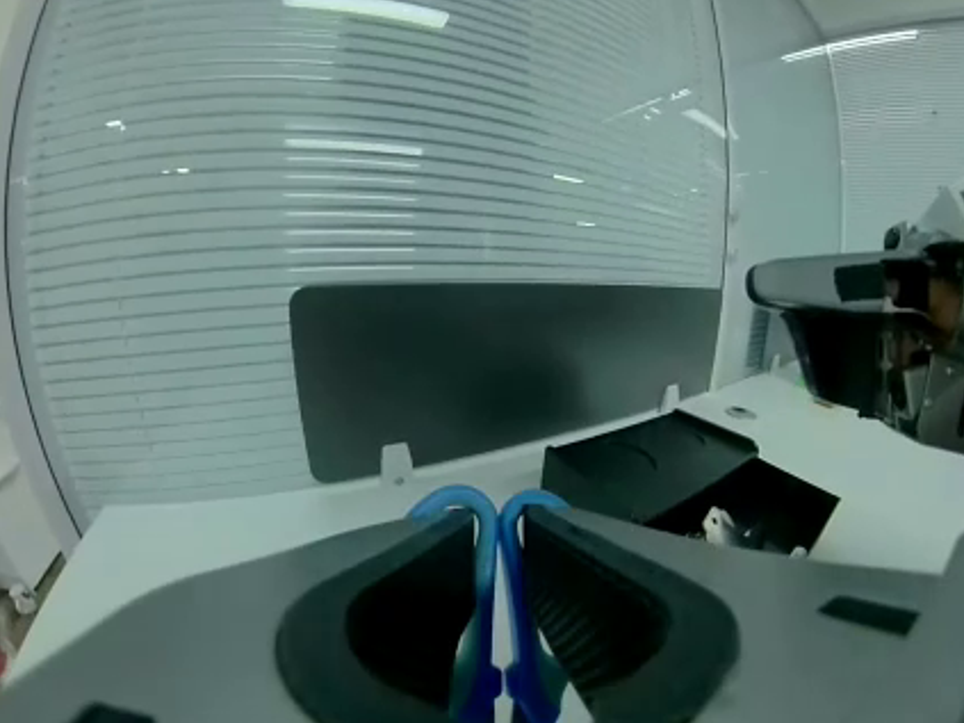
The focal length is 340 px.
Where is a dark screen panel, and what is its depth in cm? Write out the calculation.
Location: (488, 361)
Edges: (504, 283), (504, 448)
Apparent size = 448 - 283 = 165 px
Real size: about 23.6 cm
Depth = focal length * real size / apparent size = 340 * 23.6 / 165 = 48.6 cm
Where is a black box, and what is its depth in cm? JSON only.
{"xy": [668, 468], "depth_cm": 34.4}
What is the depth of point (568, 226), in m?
0.500
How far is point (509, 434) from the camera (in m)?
0.488
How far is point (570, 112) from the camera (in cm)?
46.4
